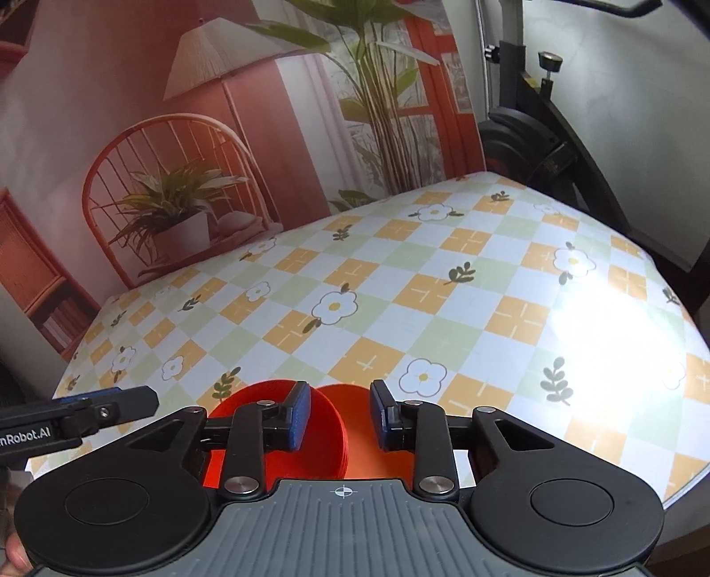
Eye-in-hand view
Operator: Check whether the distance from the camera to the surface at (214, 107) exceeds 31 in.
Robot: no
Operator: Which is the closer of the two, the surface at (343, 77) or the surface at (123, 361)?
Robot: the surface at (123, 361)
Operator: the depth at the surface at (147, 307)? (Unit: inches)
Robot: ~22.4 in
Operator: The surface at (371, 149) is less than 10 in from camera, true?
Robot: no
